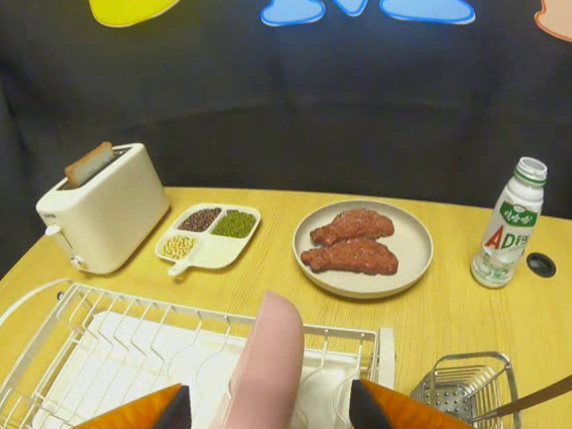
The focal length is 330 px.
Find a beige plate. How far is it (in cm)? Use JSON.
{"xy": [396, 221], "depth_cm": 49.6}
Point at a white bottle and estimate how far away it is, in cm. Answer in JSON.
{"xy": [508, 225], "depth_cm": 30.7}
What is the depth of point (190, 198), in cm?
66.5
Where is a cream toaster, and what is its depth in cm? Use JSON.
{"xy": [108, 210], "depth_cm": 46.5}
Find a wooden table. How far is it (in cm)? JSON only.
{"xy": [527, 327], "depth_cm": 31.5}
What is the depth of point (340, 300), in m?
0.405
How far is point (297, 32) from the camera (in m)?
0.435
